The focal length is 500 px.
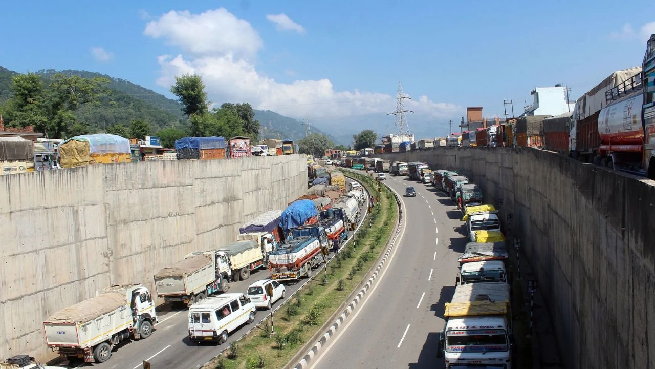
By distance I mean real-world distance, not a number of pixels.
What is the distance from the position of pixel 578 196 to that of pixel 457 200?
36.6 metres

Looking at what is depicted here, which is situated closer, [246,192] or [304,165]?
[246,192]

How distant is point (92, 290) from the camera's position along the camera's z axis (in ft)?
74.1

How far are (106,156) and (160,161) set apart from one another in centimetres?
333

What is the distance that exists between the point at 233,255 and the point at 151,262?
4.44 meters

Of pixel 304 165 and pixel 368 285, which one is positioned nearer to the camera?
pixel 368 285

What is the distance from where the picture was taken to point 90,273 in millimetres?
22453

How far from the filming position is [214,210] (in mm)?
34469

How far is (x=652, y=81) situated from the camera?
9.57m

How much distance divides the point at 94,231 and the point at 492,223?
864 inches

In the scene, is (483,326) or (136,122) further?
(136,122)

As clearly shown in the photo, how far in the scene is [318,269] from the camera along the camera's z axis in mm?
30750

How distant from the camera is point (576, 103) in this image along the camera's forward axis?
23703mm

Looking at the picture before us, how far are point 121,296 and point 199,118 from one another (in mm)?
52768

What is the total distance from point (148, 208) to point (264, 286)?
28.4 feet

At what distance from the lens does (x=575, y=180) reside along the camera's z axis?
44.5 ft

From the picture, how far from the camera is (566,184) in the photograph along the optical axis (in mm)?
15320

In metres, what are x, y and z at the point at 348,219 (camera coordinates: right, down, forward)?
(1.73, 2.92, 41.28)

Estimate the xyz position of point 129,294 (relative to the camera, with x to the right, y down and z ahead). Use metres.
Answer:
(-8.28, 4.60, 20.77)

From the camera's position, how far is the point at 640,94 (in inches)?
435

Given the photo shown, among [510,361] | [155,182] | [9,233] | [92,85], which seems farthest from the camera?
[92,85]

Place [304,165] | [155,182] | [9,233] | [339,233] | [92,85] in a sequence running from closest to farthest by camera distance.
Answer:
[9,233]
[155,182]
[339,233]
[92,85]
[304,165]

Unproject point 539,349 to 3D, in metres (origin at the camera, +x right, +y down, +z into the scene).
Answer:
(7.03, 5.47, 16.44)
